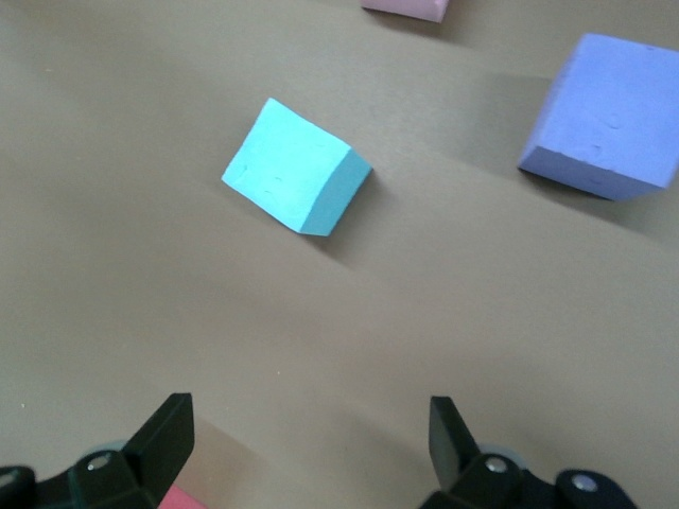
Can I get the width of the blue block at 296,168, in centimeters? Format: JSON Answer: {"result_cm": 8.2}
For this photo, is the purple block at 606,118 or the blue block at 296,168 closer to the camera? Format: JSON Answer: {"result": "purple block"}
I need the actual distance from the purple block at 606,118 to the blue block at 296,168, not the on-screen one. Use centimeters. Format: JSON Answer: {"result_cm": 16.5}
